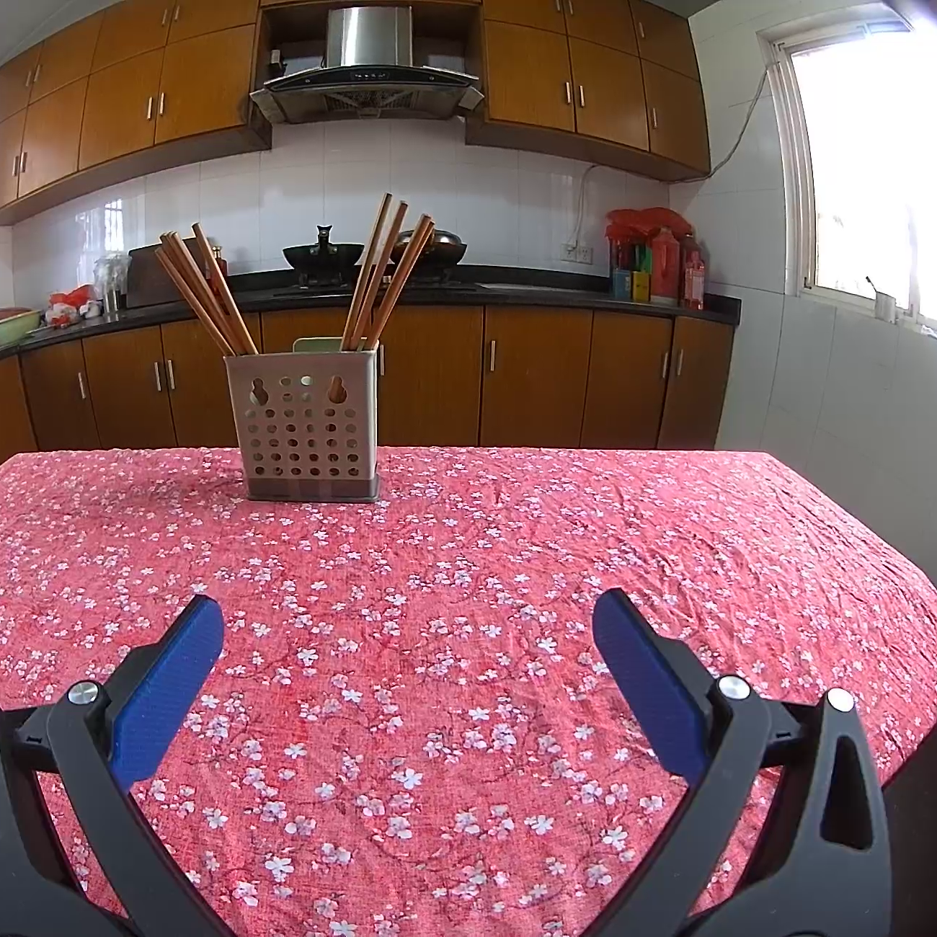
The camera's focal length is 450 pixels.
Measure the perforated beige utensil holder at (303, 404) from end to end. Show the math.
Real size ≈ 15.9 cm
Edges: (300, 339), (304, 501)
Size in the image = sqrt((304 - 300)^2 + (501 - 339)^2) = 162 px
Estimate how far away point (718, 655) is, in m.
0.227
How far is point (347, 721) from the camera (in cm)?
20.9
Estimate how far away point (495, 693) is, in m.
0.226
